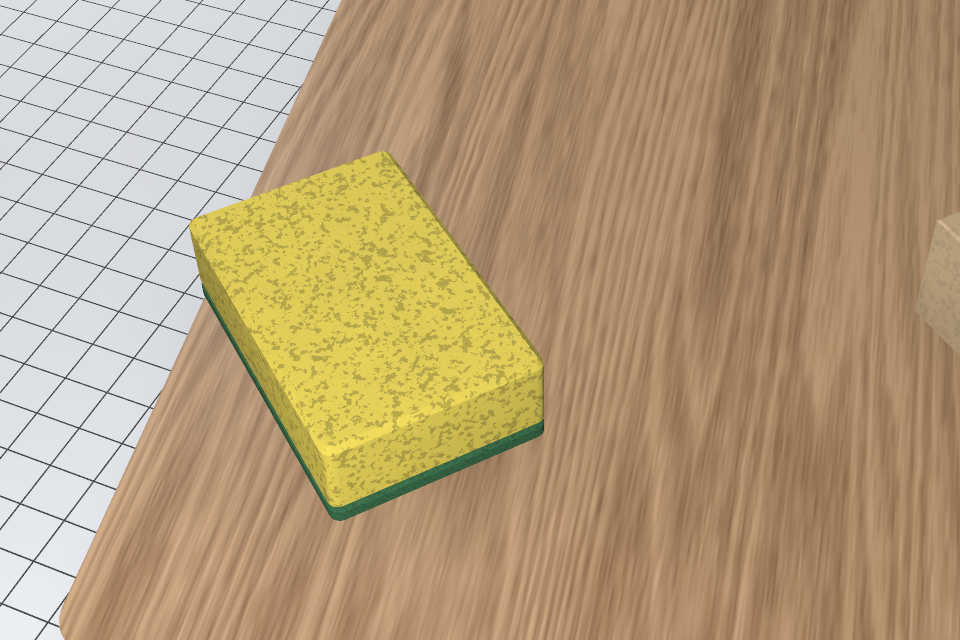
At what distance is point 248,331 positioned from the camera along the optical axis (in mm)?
513

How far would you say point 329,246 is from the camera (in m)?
0.53

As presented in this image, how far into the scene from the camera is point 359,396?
19.27 inches

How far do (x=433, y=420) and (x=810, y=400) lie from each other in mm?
127

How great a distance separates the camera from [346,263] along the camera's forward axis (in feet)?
1.73

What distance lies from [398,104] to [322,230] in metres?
0.11

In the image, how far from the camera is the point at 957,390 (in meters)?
0.53

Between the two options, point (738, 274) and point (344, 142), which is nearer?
point (738, 274)

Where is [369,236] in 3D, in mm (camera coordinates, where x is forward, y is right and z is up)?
(536, -36, 27)

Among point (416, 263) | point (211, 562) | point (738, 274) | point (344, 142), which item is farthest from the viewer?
point (344, 142)

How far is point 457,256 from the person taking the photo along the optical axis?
1.735 ft

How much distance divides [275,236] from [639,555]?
0.517 feet

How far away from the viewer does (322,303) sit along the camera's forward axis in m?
0.52

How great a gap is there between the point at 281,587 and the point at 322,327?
3.18 inches

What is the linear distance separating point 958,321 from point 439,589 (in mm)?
191

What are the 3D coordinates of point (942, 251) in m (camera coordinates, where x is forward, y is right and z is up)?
(0.526, 0.148, 0.022)

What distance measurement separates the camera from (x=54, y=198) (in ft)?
2.00

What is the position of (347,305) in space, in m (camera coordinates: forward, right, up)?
(0.515, -0.042, 0.005)

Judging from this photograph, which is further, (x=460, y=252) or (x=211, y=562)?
(x=460, y=252)

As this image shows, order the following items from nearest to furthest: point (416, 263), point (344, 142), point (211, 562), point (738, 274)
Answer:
point (211, 562) < point (416, 263) < point (738, 274) < point (344, 142)

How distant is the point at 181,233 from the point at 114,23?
0.438 feet

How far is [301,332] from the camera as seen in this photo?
20.00 inches
